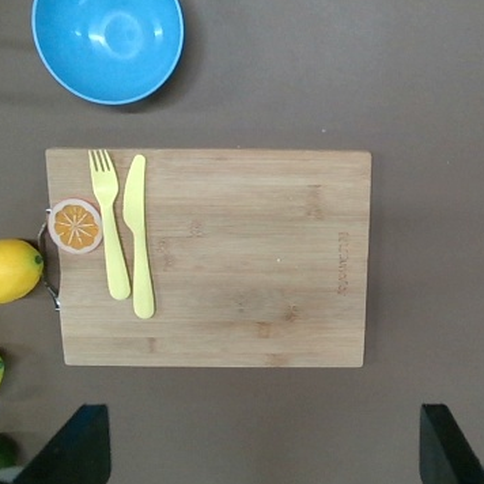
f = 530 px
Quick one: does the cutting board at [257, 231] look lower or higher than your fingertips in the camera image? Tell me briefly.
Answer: The cutting board at [257, 231] is higher in the camera image.
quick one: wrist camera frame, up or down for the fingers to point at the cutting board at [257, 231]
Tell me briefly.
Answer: I'd say up.
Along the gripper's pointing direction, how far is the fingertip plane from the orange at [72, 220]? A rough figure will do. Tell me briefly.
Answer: About 38cm along the axis.
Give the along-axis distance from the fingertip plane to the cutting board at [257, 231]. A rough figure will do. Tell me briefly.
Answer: That'd be 39cm.
